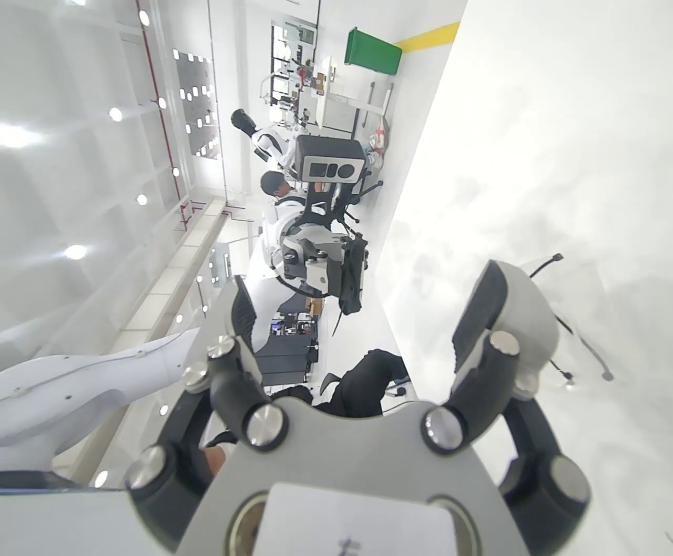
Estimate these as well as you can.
Query: Report the depth difference of pixel <194, 95> with respect to pixel <411, 82>.
Result: about 3.60 m
Query: How far away from the viewer does pixel <243, 245> sit?
Result: about 6.18 m
Query: What depth does the camera see pixel <324, 29> at?
Result: about 5.20 m
Query: what depth is pixel <284, 191> at
Result: about 2.19 m
